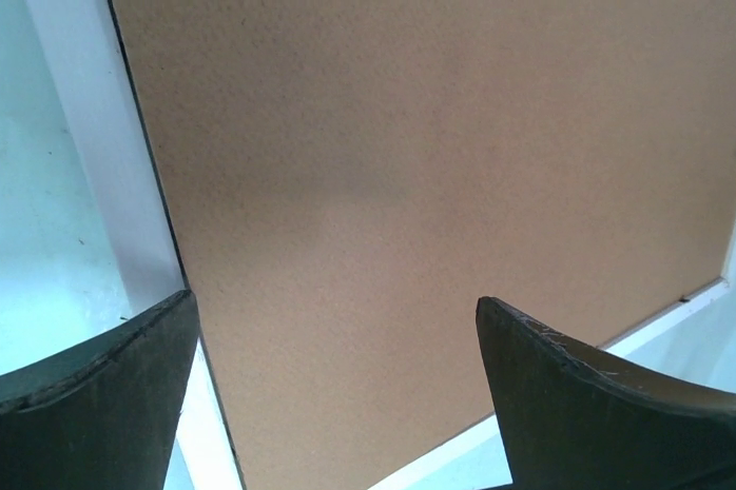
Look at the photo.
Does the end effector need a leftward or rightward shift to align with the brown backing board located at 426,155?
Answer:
right
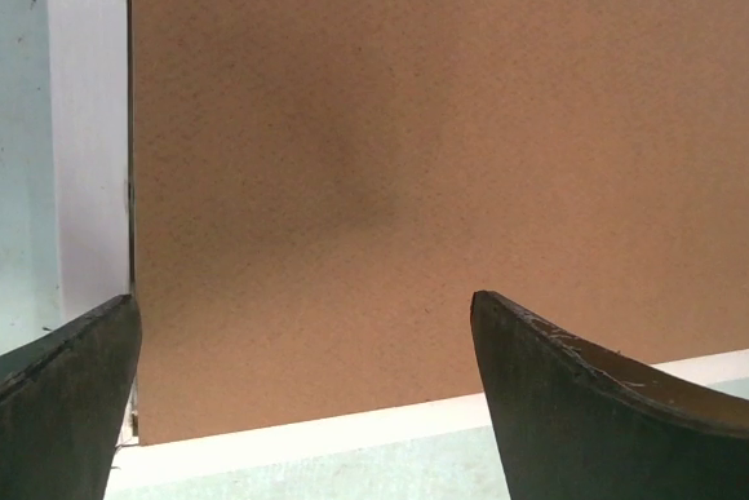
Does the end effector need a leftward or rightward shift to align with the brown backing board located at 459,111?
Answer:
right
